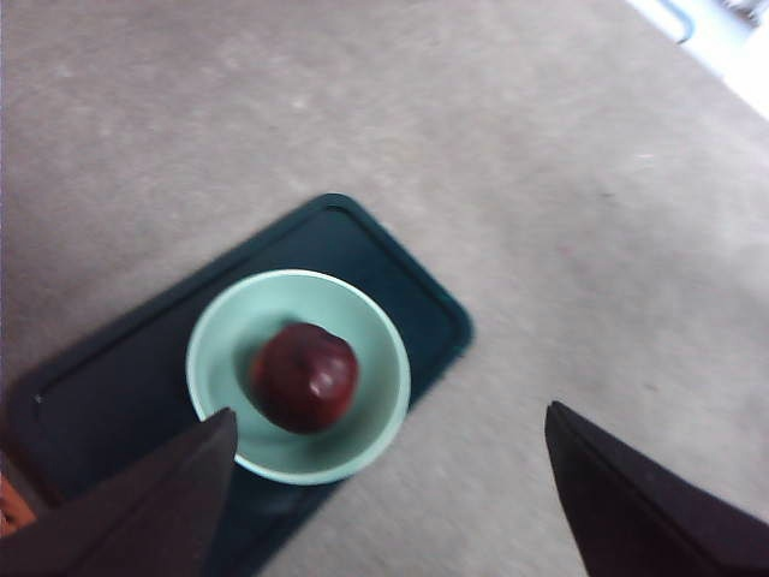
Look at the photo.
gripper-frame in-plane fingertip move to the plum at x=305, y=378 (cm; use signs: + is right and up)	(-5.0, -8.2)
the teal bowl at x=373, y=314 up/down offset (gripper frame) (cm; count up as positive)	-6.3
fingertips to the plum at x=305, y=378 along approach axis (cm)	16.2
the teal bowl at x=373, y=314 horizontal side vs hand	left
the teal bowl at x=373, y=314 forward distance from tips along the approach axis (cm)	20.8
